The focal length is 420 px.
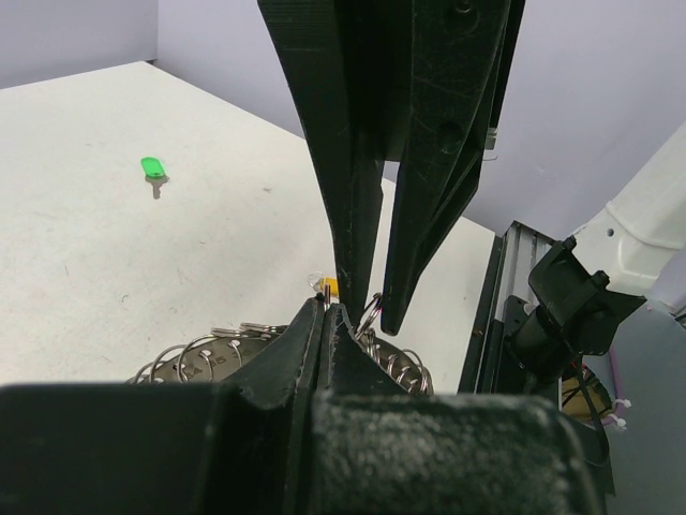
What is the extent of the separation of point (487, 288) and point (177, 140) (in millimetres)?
481

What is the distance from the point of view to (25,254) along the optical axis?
0.387 metres

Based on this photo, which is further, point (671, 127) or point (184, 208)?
point (671, 127)

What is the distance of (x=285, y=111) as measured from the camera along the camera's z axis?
759mm

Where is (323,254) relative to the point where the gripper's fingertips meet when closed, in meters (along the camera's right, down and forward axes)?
(-0.016, -0.026, 0.360)

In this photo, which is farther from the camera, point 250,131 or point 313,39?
point 250,131

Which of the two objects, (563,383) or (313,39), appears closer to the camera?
(313,39)

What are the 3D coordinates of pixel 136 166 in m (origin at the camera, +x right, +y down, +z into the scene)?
(-0.259, -0.121, 0.532)

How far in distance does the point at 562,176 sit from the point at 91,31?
0.770 meters

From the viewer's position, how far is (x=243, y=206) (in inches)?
21.06

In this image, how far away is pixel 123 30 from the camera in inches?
28.06

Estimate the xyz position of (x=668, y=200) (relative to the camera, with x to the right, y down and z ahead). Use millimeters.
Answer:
(248, -47, 315)

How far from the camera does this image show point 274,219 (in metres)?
0.534

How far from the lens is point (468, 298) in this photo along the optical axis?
1.742 feet

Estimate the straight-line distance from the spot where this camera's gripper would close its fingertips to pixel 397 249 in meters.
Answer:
0.033

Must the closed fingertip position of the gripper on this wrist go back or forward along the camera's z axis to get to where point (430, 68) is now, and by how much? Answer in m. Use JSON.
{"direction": "back", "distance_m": 0.037}

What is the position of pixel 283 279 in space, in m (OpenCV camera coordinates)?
(-0.062, 0.019, 0.461)

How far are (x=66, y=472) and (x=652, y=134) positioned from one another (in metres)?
0.715

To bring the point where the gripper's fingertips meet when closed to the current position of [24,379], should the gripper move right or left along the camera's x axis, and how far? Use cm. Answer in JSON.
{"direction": "left", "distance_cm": 22.9}

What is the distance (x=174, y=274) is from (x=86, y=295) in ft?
0.260

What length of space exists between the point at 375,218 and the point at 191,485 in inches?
5.85

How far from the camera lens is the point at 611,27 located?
1.708 feet

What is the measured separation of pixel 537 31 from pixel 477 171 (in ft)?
1.659

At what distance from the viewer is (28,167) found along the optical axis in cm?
47.2

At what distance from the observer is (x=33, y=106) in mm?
561

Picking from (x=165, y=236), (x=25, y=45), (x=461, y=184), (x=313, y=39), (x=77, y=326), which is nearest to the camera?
(x=313, y=39)

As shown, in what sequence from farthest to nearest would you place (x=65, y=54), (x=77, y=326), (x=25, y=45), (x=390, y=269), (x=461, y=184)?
1. (x=65, y=54)
2. (x=25, y=45)
3. (x=77, y=326)
4. (x=461, y=184)
5. (x=390, y=269)
